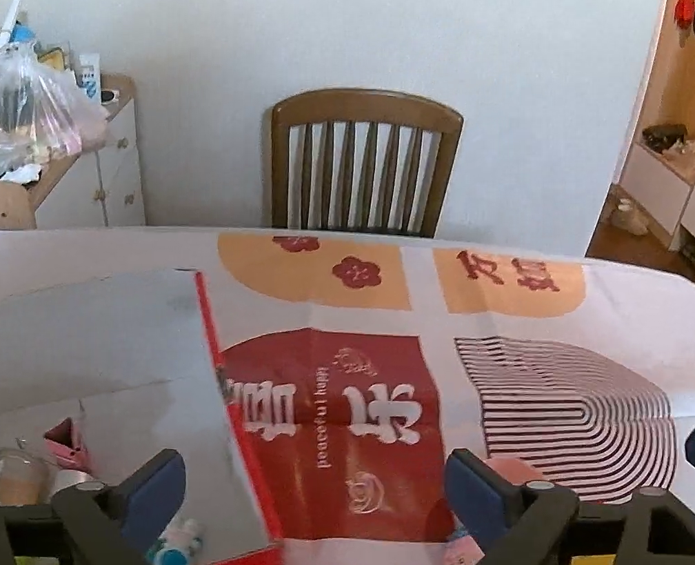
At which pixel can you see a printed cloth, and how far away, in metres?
[343,399], 0.400 metres

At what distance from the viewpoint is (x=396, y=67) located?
43.75 inches

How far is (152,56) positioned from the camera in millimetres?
1028

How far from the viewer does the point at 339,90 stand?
1.095 meters

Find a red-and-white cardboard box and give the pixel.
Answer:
[211, 385]

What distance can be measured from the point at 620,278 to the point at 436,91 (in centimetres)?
69.6

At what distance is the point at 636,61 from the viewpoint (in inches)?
44.18

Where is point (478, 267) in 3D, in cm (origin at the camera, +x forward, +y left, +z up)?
(60.2, -15.5, 2.0)

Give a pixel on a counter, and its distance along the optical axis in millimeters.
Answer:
(562, 358), 489 millimeters

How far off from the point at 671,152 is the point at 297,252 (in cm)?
274.3

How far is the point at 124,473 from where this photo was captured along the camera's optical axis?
1.067ft

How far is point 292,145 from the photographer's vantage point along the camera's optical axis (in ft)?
3.756

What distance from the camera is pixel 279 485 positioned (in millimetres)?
339

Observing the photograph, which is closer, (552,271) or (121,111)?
(552,271)

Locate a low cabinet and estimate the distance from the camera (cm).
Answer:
[108, 177], 91.6 cm

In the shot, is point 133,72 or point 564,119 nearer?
point 133,72

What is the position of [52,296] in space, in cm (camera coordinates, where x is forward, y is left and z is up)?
(31.5, 20.2, -0.6)

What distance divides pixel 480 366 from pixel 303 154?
814 millimetres

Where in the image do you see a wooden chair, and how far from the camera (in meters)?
(366, 164), 1.230 meters

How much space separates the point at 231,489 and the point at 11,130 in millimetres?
656

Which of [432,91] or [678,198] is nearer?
[432,91]

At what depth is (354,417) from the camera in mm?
394
